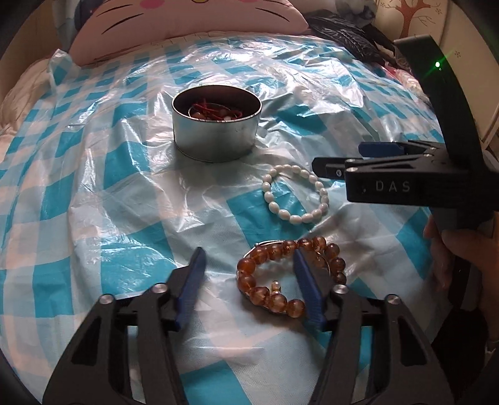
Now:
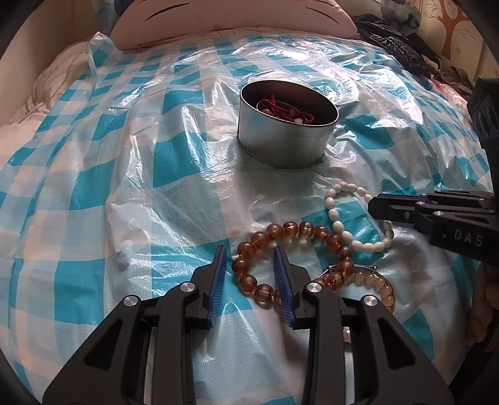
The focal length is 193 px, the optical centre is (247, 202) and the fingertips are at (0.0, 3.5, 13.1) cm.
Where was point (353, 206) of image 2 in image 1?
[277, 186]
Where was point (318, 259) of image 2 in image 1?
[244, 235]
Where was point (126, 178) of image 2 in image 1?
[82, 185]
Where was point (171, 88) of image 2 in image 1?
[120, 101]
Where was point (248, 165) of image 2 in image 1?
[182, 164]
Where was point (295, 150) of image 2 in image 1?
[221, 145]
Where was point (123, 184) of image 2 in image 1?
[80, 190]
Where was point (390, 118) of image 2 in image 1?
[324, 105]
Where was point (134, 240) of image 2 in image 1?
[88, 234]
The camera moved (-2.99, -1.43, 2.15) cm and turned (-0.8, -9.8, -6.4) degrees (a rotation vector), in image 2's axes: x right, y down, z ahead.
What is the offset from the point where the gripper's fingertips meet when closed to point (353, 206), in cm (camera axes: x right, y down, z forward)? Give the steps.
In image 1: (277, 186)
Lens distortion: too large to triangulate
Estimated depth ≈ 13.8 cm
Right of the camera ≈ 8.5 cm
Down from the camera ≈ 0.3 cm
From the fingertips = (right, down, depth) - fingertips = (8.5, 0.3, 13.8) - (0.0, 3.5, 13.1) = (8.5, -3.2, 0.7) cm
Between the fingers? no
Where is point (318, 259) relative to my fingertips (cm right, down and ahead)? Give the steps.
In image 1: (244, 235)
Lens distortion: too large to triangulate
Estimated depth ≈ 12.1 cm
Right of the camera ≈ 4.8 cm
Down from the camera ≈ 3.8 cm
From the fingertips = (right, down, depth) - fingertips = (4.8, 3.8, 12.1) - (0.0, 3.5, 13.1) = (4.8, 0.3, -1.0) cm
Between the fingers? maybe
